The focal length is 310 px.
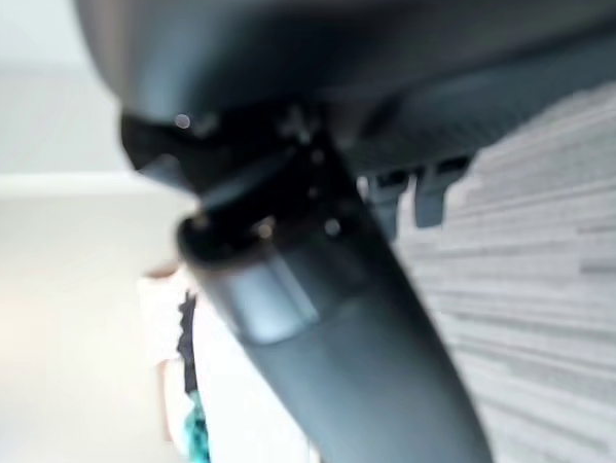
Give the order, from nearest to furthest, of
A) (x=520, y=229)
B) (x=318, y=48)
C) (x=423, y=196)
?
(x=318, y=48) → (x=423, y=196) → (x=520, y=229)

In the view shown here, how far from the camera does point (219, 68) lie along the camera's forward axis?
0.184ft

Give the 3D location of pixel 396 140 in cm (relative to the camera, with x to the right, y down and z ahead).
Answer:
(2.5, -2.6, 9.0)

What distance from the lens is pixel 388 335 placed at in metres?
0.076

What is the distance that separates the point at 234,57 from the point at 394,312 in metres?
0.065

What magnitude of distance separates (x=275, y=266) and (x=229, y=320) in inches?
0.72

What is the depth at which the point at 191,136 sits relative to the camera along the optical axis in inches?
3.01

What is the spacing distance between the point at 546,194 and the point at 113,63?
30.12 inches

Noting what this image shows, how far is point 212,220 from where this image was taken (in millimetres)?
79

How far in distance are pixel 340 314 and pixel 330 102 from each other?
5.1 cm

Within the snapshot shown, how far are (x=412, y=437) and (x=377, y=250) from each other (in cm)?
4.9

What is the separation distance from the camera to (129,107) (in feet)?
0.240

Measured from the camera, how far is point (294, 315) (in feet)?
0.246

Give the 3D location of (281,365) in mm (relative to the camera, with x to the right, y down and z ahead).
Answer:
(-7, 34, 78)

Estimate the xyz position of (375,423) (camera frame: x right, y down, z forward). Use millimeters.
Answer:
(17, 49, 79)

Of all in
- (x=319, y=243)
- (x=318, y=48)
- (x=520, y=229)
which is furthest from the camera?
(x=520, y=229)

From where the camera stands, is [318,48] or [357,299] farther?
[357,299]

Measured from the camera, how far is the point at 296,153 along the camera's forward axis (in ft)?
0.250

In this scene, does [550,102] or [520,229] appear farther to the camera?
[520,229]

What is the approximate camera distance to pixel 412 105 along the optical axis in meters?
0.072

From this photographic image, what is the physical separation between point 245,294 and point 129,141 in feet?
0.166

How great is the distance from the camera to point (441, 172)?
120mm
